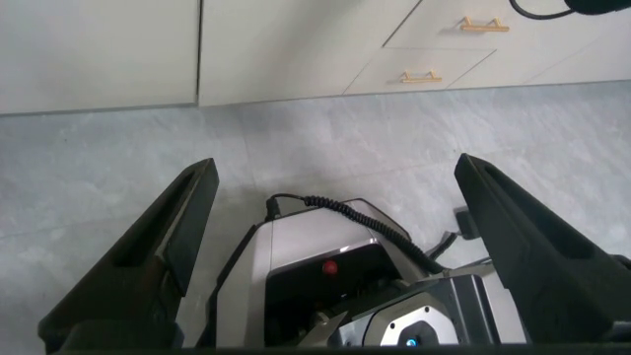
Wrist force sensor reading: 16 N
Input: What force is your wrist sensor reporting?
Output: 16 N
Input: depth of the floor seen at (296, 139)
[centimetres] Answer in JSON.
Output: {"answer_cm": 92.6}
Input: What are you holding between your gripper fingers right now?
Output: Nothing
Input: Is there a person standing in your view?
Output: No, nobody is visible.
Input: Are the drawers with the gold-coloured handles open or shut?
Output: The drawers are shut.
